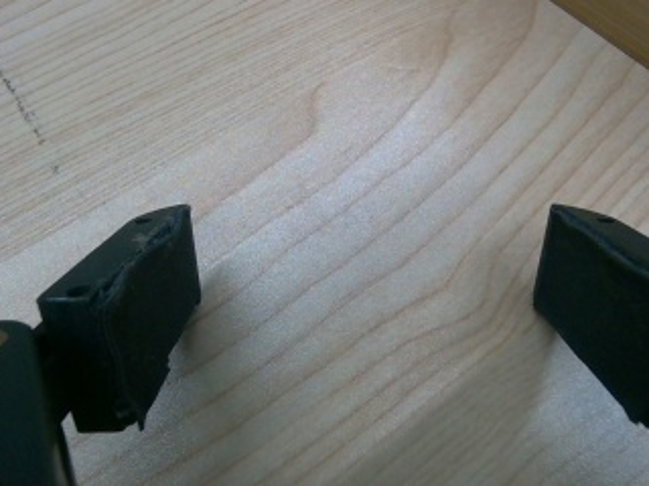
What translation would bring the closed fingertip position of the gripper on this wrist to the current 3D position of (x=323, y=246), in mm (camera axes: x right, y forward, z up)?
(-8, -1, -5)

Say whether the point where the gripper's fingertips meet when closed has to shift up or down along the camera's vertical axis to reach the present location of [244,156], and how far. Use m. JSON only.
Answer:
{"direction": "up", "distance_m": 0.018}

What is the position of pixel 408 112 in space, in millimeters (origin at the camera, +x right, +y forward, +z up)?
(24, 123, 37)

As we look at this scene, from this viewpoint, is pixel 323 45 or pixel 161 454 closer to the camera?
pixel 161 454

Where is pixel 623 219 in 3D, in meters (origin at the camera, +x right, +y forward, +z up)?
(0.075, 0.108, 0.006)

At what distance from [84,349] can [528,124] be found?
0.386 feet

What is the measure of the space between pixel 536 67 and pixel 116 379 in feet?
0.441

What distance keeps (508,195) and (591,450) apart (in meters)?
0.060

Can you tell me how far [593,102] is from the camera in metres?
0.123

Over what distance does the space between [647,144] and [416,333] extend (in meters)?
0.085

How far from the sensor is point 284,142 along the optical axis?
0.119 m

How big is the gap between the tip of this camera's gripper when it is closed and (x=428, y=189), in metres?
0.021

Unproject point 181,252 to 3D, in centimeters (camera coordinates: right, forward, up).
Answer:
(-2.8, 8.7, -0.2)

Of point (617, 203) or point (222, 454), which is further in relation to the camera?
point (617, 203)

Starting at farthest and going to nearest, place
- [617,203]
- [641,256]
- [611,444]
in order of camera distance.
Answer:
[617,203], [611,444], [641,256]

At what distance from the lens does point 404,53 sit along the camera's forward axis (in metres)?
0.132

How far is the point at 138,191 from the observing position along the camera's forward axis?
0.372 feet

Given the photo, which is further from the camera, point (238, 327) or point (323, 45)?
point (323, 45)

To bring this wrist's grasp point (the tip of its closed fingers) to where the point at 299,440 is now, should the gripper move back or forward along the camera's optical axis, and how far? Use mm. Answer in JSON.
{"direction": "back", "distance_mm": 19}

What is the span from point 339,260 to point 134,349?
0.163 ft

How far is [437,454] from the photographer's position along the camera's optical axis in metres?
0.087

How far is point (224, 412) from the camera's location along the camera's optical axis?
3.59 inches

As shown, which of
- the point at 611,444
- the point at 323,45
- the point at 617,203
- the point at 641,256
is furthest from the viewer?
the point at 323,45

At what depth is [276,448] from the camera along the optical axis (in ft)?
0.289

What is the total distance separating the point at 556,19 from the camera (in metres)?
0.137

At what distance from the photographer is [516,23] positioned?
0.448 feet

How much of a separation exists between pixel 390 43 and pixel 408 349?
0.304ft
